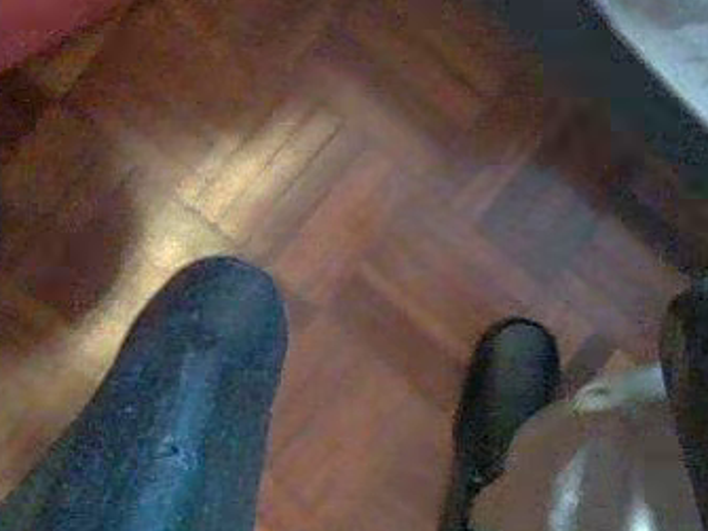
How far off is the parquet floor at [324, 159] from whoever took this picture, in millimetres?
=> Approx. 640 mm.
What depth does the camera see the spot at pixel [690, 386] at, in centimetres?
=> Approx. 9.5 cm.
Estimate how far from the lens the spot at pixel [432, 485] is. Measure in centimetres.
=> Approx. 65.0 cm.
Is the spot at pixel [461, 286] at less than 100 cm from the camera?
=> Yes.
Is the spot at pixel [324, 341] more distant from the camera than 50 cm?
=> Yes.
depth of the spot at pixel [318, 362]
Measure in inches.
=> Approx. 25.5 in.
